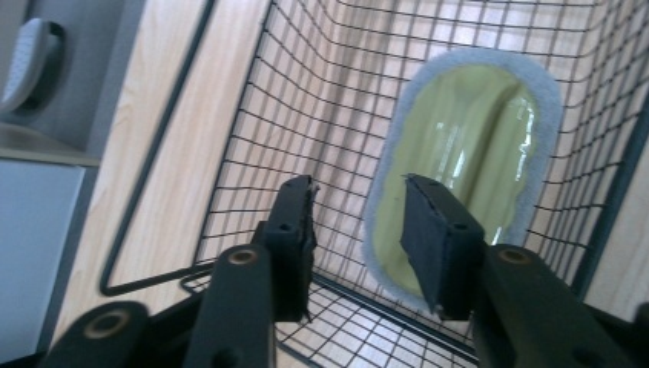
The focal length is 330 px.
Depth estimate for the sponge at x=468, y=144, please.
around 15.4 cm

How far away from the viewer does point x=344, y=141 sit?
around 21.9 cm

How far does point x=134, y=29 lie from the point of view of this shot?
around 121.8 cm

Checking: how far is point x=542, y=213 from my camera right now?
around 17.1 cm

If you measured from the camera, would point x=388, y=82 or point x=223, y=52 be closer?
point x=388, y=82

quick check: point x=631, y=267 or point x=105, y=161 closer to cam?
point x=631, y=267

